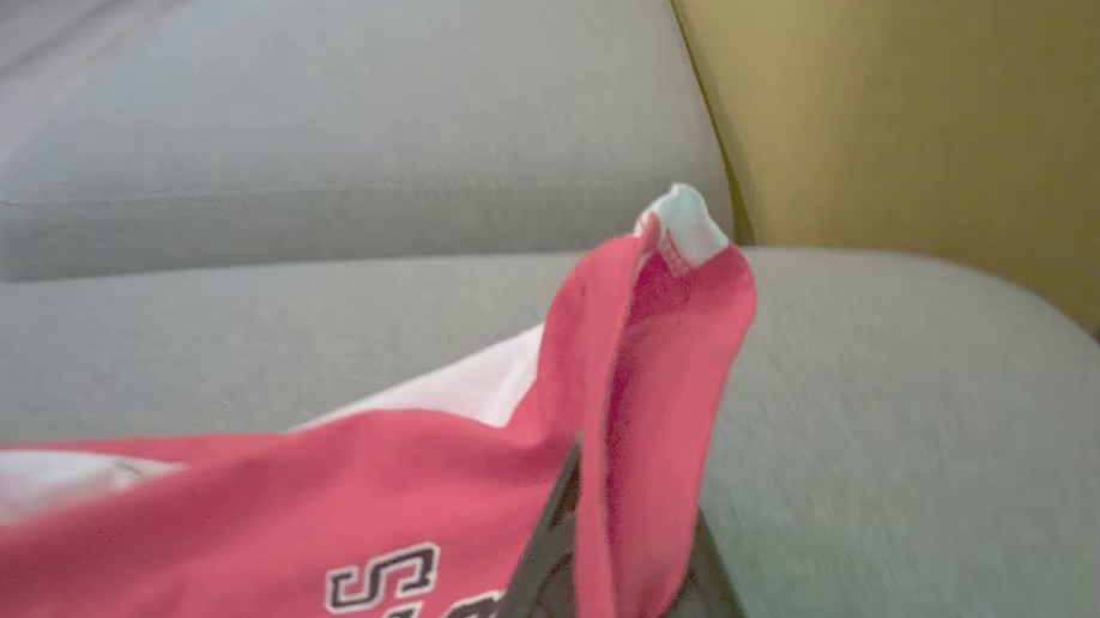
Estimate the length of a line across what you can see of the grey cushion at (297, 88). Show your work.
Physical span: about 50.6 cm
Endpoints: (70, 101), (691, 67)
Span in pixels = sqrt((691 - 70)^2 + (101 - 67)^2) = 622 px
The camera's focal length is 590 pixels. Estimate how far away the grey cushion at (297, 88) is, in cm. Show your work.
Depth = focal length * physical span / span in pixels = 590 * 50.6 / 622 = 48.0 cm
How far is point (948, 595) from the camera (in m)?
0.18
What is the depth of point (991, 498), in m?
0.20
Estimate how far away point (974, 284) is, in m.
0.31
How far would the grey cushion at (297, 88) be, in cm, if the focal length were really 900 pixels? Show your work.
Depth = focal length * physical span / span in pixels = 900 * 50.6 / 622 = 73.2 cm
